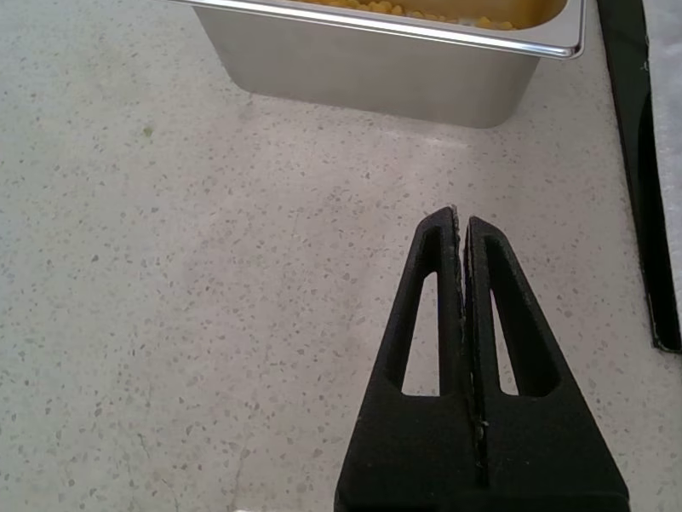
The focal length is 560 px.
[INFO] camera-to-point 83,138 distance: 41.9 cm
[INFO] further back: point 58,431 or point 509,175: point 509,175
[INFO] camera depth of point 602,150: 37.5 cm
